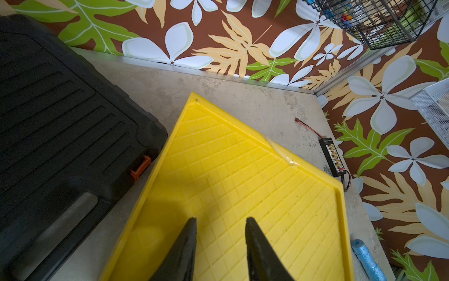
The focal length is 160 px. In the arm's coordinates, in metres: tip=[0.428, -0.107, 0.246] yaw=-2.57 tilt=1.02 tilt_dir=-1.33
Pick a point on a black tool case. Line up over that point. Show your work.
Black tool case: pixel (78, 135)
Where the gripper would land: (172, 225)
Error right in the picture ≈ -0.133 m
Error up in the picture ≈ 0.097 m
Picture right, in the arm's axes = (cos(yaw), sin(yaw)) = (cos(-2.57), sin(-2.57)) = (-0.841, -0.541)
Picture up, in the arm's axes = (-sin(yaw), cos(yaw)) = (0.541, -0.841)
Move = error right × picture right + error up × picture up = -0.133 × (-0.841, -0.541) + 0.097 × (0.541, -0.841) = (0.164, -0.010) m
Target = tip + move = (0.428, -0.107) + (0.164, -0.010) = (0.592, -0.117) m
Length of the move = √(0.164² + (-0.010)²) = 0.164 m
Lined up before moving (within 0.02 m)? 0.164 ≥ 0.02, so no
